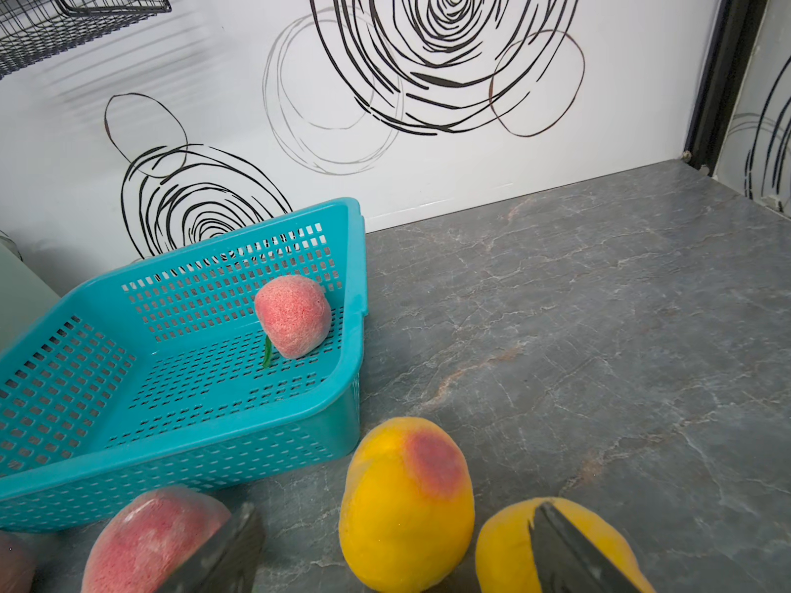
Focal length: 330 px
### Check: the basket at (132, 398) lies to the left of the end effector?
yep

### How far away along the pointing direction is the basket at (132, 398) from the gripper fingertips? Answer in cm. A rough figure will do.
approx. 22 cm

